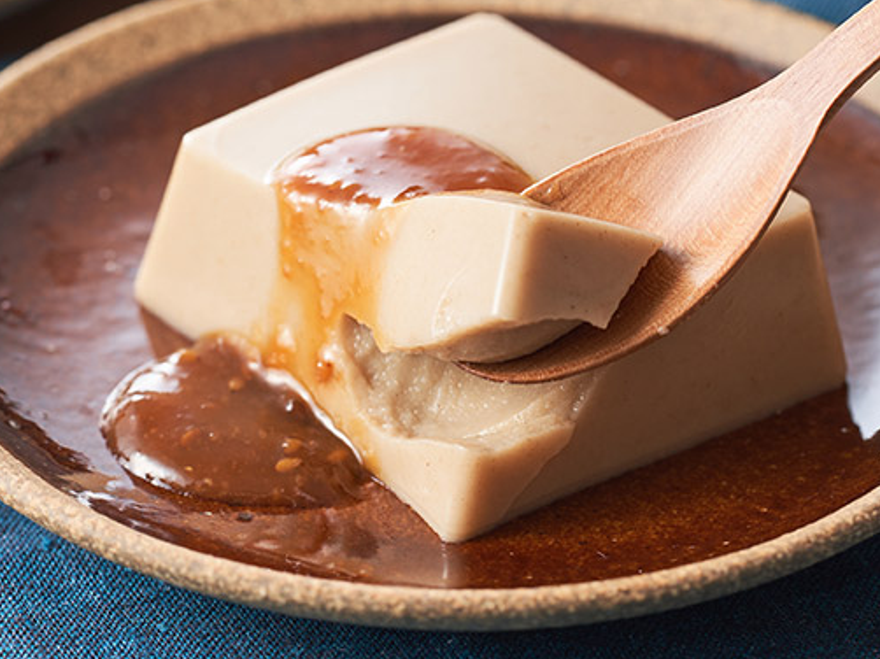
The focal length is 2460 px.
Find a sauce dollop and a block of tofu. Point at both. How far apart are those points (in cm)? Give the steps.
Sauce dollop: at (227, 430), depth ≈ 30.3 cm
Block of tofu: at (432, 395), depth ≈ 29.9 cm
Gap in the image plane ≈ 2.6 cm
Depth gap = 30.3 − 29.9 = 0.4 cm
Distance = √(gap in the image plane² + depth gap²) = √(2.6² + 0.4²) = 2.6 cm
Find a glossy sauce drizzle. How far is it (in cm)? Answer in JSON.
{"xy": [228, 375], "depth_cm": 31.4}
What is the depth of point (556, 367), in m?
0.288
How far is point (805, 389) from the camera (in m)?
0.312
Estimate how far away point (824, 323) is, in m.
0.312
